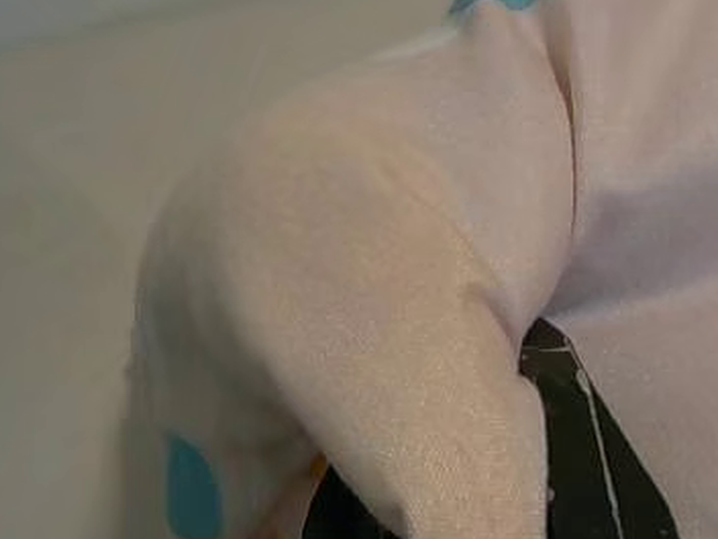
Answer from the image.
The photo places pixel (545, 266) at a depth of 102 mm.
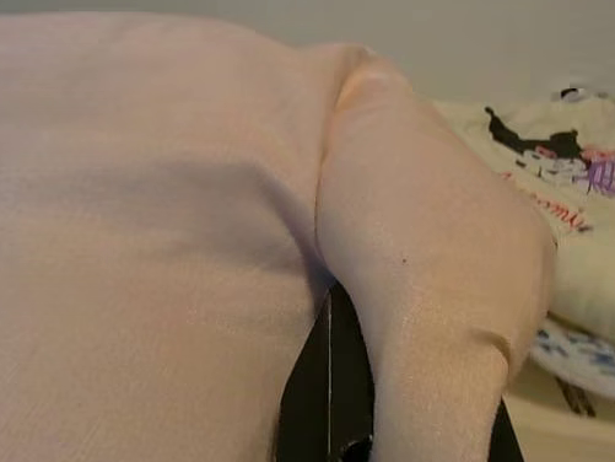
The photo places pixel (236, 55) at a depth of 134 mm.
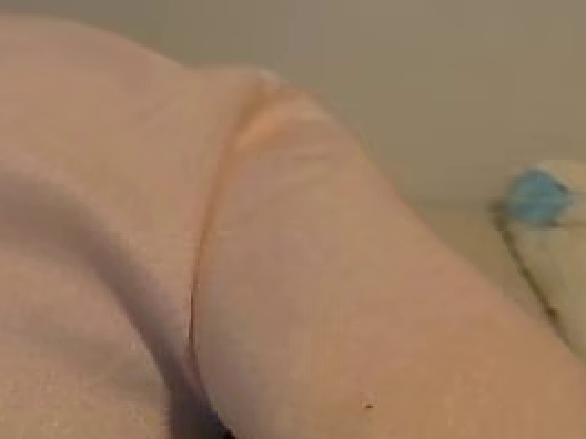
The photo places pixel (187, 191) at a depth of 120 mm.
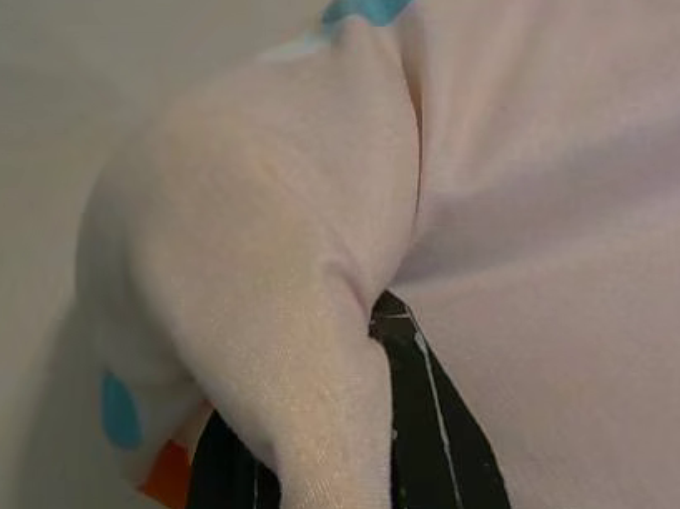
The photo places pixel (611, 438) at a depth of 102 mm.
